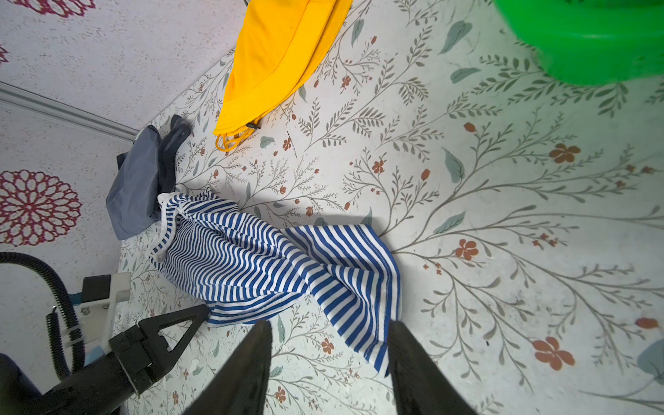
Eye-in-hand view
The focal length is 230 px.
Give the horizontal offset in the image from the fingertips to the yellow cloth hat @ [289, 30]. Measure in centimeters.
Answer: left: 6.1 cm
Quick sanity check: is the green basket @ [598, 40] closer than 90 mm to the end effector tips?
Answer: nope
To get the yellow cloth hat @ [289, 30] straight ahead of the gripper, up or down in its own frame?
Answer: up
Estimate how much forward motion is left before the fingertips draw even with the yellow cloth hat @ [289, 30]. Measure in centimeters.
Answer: about 33.9 cm
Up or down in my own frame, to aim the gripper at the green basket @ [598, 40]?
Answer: up
